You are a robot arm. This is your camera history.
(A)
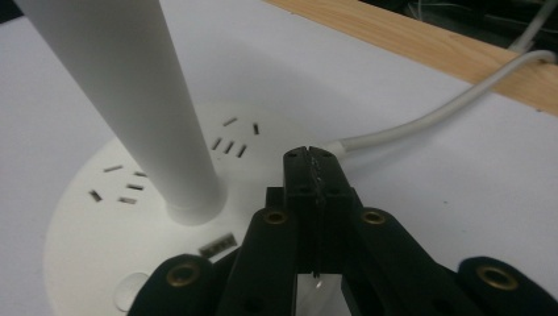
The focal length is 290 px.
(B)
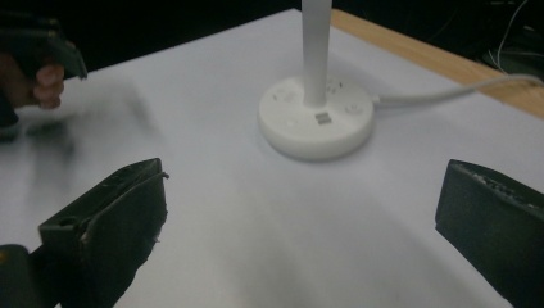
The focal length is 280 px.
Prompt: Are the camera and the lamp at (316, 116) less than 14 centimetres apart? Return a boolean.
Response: false

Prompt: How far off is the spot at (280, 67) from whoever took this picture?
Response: 39.9 centimetres

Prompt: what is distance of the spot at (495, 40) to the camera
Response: 150.8 centimetres

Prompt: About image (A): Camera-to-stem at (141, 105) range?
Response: 6.6 centimetres

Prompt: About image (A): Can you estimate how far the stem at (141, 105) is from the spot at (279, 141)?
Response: 7.3 centimetres

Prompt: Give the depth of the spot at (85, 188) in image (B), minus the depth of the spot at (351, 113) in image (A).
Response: 8.4 centimetres

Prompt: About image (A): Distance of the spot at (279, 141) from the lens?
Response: 13.2 centimetres

